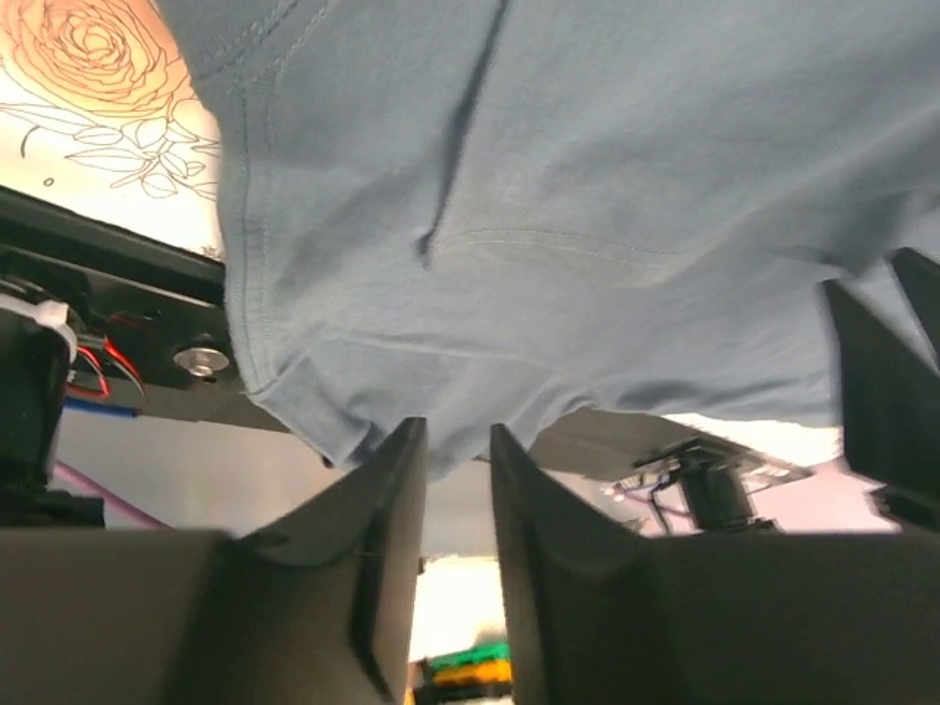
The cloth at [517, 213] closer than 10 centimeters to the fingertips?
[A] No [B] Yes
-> [B] Yes
